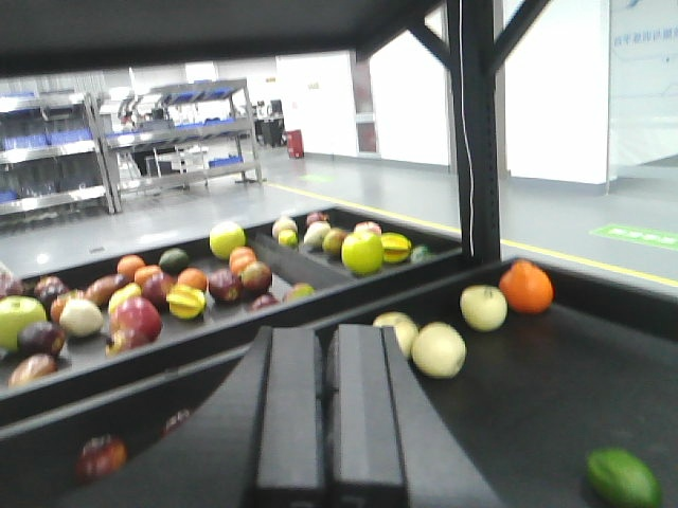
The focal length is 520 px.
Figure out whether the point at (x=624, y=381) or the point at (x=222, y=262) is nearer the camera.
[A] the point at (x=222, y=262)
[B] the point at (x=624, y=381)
B
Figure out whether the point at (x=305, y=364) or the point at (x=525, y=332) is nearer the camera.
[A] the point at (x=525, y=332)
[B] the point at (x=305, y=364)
B
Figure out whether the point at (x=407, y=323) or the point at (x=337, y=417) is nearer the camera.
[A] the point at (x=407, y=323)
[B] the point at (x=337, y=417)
B
